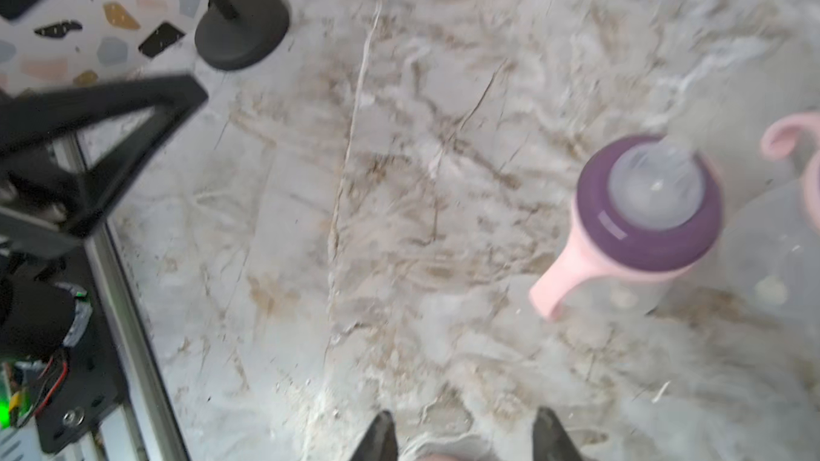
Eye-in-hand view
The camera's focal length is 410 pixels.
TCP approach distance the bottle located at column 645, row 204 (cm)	10.0
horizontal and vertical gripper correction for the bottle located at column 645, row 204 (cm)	right 7.9; up 0.6
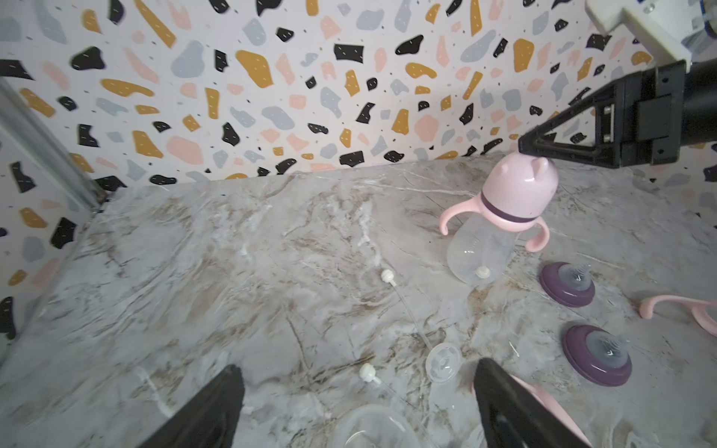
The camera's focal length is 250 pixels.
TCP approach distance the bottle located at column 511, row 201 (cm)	18.5
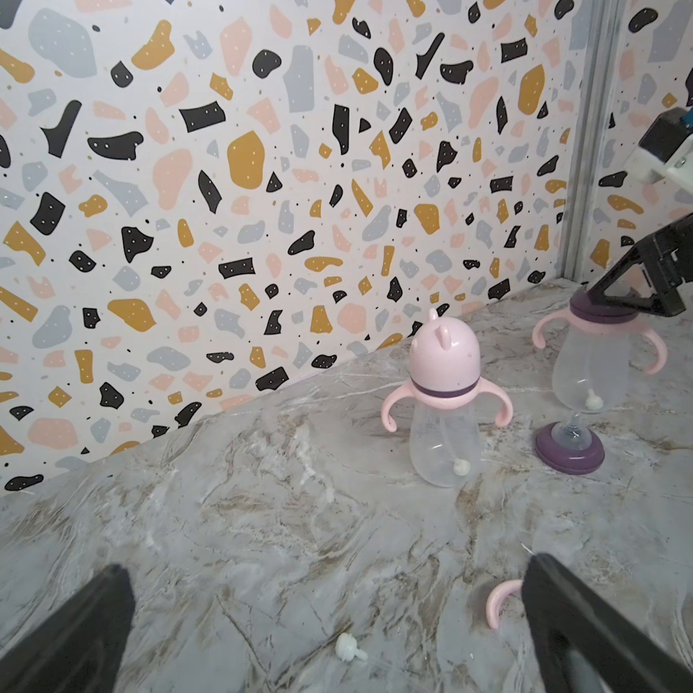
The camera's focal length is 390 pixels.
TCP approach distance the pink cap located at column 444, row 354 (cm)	25.7
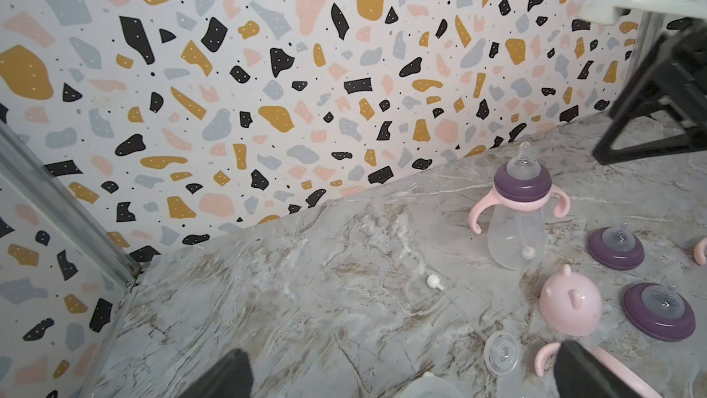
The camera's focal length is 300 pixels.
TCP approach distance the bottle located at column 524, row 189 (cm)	25.6
